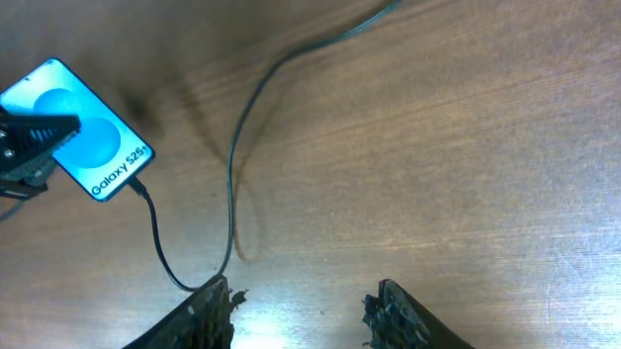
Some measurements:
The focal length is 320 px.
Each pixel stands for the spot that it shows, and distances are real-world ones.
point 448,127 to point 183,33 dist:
310mm.
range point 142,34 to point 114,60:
66mm.
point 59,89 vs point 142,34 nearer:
Point 59,89.
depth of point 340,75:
290mm.
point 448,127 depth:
254mm.
